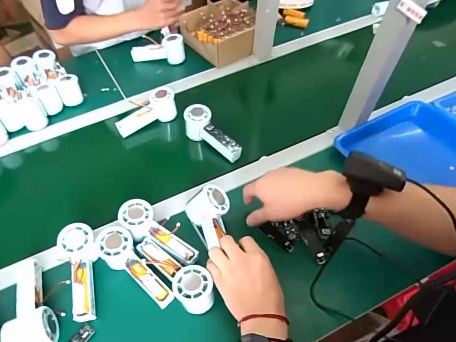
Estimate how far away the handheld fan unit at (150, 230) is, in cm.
51.4
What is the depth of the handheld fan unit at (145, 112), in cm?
70.8
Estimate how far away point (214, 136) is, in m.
0.629
